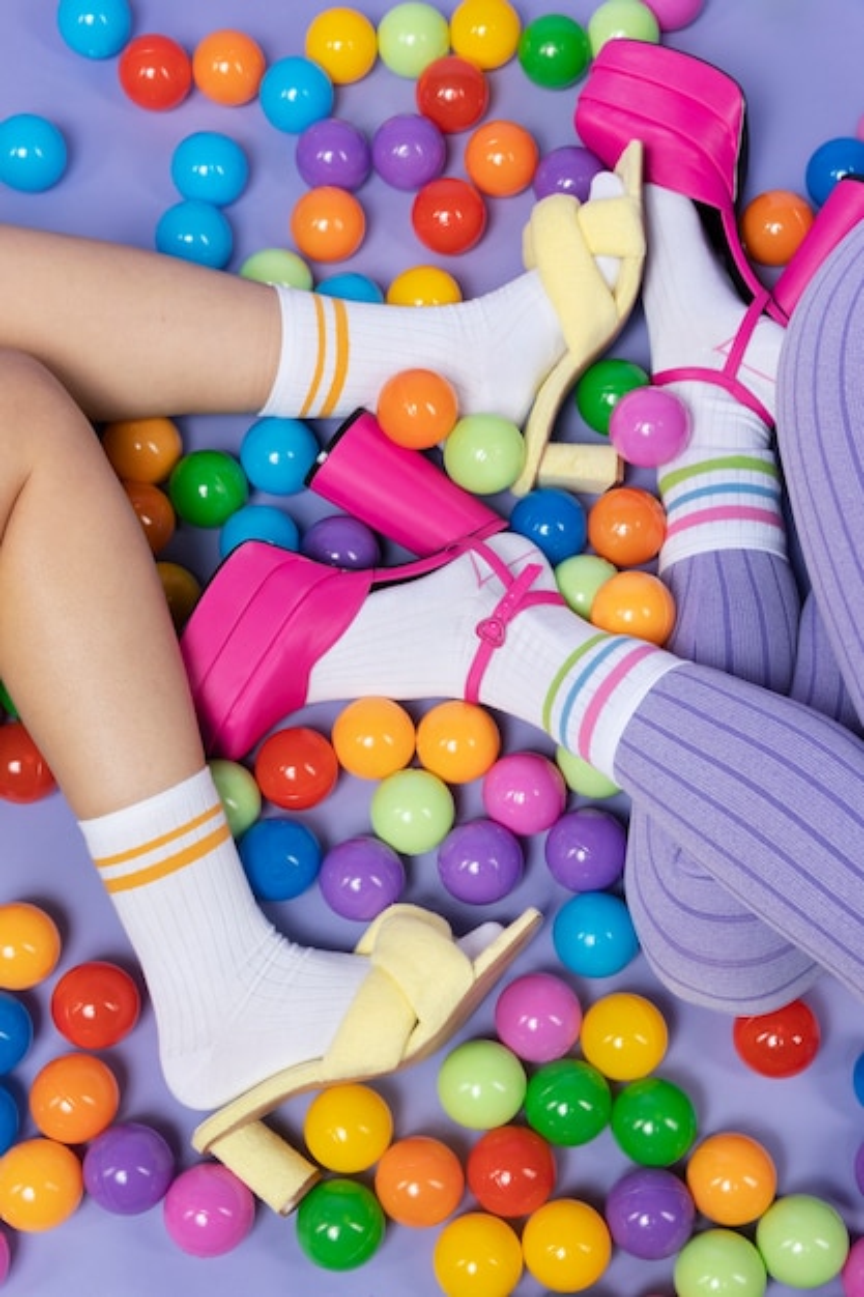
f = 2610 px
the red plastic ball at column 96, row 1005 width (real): 0.05m
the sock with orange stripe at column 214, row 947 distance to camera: 1.57m
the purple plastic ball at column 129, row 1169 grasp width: 0.06m
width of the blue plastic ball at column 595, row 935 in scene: 0.05m
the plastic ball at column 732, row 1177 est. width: 0.06m
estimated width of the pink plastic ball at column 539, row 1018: 0.05m
